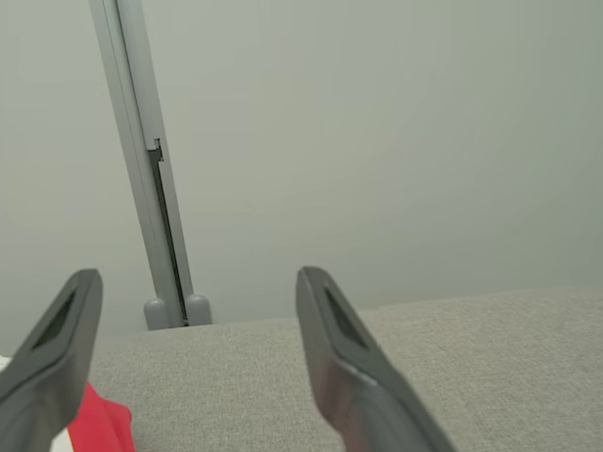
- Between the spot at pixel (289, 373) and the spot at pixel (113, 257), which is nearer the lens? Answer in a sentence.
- Of the spot at pixel (113, 257) and the spot at pixel (289, 373), the lower depth value goes to the spot at pixel (289, 373).
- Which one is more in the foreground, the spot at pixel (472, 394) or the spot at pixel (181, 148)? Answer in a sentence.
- Between the spot at pixel (472, 394) and the spot at pixel (181, 148), the one more in the foreground is the spot at pixel (472, 394).
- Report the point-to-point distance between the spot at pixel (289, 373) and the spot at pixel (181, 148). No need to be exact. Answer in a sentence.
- Going straight from the spot at pixel (289, 373) to the spot at pixel (181, 148) covers 41cm.
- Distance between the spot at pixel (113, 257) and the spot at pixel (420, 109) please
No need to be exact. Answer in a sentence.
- The distance separating the spot at pixel (113, 257) and the spot at pixel (420, 109) is roughly 50cm.
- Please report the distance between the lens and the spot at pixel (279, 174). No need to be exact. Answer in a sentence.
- The distance from the camera to the spot at pixel (279, 174) comes out to 71cm.
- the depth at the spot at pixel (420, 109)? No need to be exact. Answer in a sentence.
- As far as I can tell, the spot at pixel (420, 109) is 71cm from the camera.
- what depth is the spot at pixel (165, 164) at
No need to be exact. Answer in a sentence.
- The picture puts the spot at pixel (165, 164) at a depth of 69cm.
